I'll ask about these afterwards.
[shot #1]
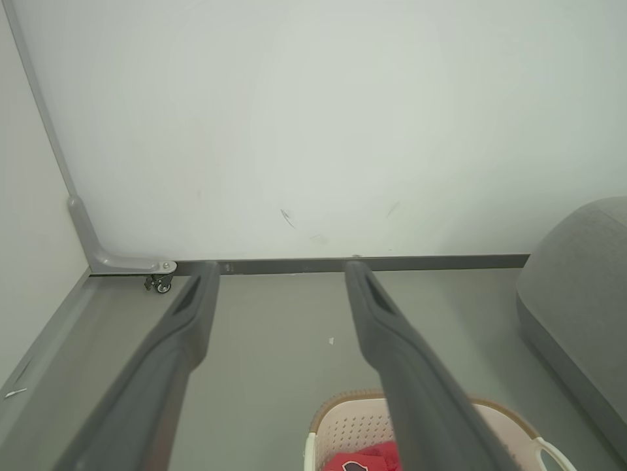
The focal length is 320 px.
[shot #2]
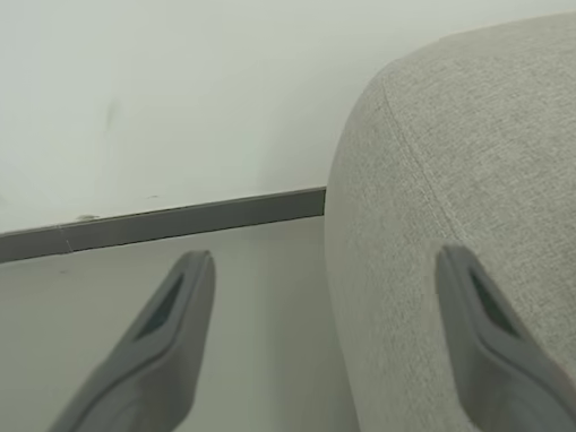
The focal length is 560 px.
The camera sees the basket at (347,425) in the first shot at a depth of 448 millimetres.
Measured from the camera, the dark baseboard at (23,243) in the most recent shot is 726 millimetres away.
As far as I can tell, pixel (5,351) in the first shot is 463 millimetres from the camera.
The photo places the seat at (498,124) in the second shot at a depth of 268 millimetres.
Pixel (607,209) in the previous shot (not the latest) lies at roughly 546 millimetres from the camera.
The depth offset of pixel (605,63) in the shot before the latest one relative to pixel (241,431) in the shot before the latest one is 142 millimetres.
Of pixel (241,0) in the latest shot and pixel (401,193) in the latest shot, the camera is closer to pixel (401,193) in the latest shot.
